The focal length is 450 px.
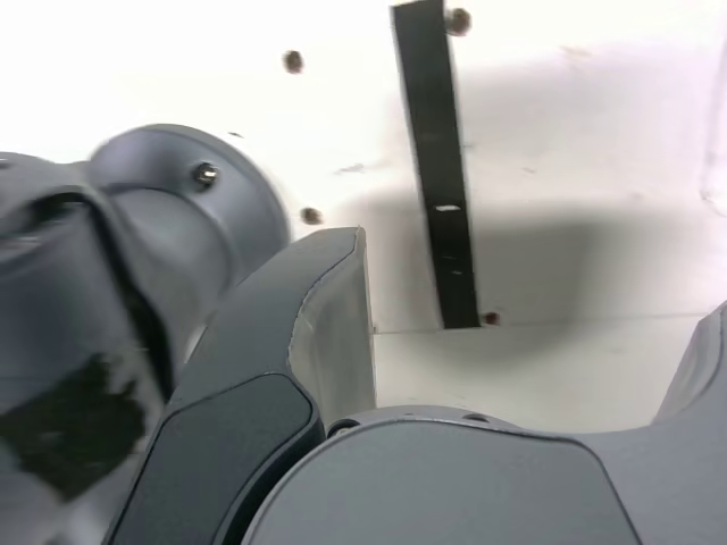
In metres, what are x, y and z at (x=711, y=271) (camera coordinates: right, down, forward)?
(0.155, -0.001, 0.193)

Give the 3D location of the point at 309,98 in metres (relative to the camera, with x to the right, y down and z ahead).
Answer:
(-0.021, -0.071, 0.181)

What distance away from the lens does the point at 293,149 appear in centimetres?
19.3

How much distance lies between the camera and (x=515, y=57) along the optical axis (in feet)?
0.53

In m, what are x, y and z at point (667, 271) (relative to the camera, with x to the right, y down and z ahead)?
(0.138, -0.001, 0.197)

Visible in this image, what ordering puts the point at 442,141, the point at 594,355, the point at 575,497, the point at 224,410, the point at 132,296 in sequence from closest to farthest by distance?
the point at 575,497, the point at 224,410, the point at 132,296, the point at 442,141, the point at 594,355

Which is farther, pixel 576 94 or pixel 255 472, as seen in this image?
pixel 576 94

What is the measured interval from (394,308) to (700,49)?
0.16m

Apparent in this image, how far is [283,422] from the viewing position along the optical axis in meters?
0.07

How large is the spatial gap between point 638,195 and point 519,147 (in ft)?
0.18

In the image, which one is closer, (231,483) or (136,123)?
(231,483)

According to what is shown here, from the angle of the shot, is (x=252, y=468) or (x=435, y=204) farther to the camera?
(x=435, y=204)

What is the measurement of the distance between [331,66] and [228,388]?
141 millimetres

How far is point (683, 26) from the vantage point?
0.15 metres

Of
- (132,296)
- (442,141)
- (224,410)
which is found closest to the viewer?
(224,410)

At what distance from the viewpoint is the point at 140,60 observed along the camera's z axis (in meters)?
0.18

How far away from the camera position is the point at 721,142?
166mm

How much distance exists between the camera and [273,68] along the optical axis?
0.18m

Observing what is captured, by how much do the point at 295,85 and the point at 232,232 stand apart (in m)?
0.07

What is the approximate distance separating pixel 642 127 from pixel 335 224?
0.13m

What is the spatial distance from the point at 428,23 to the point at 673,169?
0.365 ft

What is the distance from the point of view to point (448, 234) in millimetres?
203

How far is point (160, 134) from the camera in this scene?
0.19 m
